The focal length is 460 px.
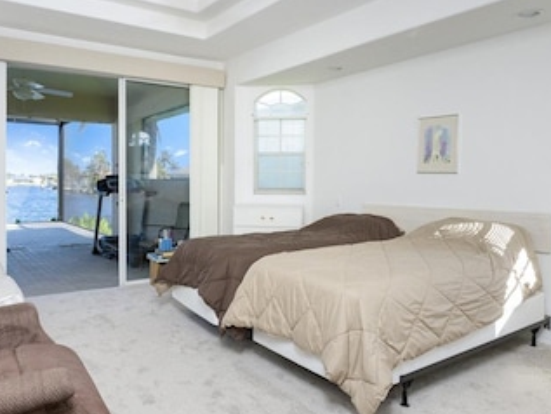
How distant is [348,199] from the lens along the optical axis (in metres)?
5.08

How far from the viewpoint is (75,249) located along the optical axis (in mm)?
7558

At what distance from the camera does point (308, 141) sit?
5.52 meters

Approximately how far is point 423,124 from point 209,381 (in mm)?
2947

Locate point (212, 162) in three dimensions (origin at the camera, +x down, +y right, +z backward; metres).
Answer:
(-0.58, -0.81, -5.80)

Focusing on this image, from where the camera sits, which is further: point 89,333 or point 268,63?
point 268,63

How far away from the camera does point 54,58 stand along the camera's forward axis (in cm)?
445

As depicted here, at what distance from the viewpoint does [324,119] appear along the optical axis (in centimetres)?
536

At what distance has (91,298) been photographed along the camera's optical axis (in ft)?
15.2

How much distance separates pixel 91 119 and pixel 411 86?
21.0 ft

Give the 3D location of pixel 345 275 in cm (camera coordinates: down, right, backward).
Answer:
(39, 39, -271)

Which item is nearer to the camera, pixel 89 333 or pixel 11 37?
pixel 89 333

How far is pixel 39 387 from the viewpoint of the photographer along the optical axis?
1204 mm

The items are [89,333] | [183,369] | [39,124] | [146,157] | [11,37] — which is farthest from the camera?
[39,124]

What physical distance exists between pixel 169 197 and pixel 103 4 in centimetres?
233

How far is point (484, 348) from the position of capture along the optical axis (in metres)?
3.08

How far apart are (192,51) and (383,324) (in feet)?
13.3

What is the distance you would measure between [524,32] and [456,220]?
1.55 meters

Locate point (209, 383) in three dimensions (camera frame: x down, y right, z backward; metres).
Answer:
(1.05, -0.40, -2.81)

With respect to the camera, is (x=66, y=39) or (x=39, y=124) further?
(x=39, y=124)

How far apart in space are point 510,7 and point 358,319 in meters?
2.36

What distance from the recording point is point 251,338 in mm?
3261

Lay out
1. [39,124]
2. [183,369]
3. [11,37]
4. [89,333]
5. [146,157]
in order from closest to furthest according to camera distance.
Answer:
[183,369], [89,333], [11,37], [146,157], [39,124]
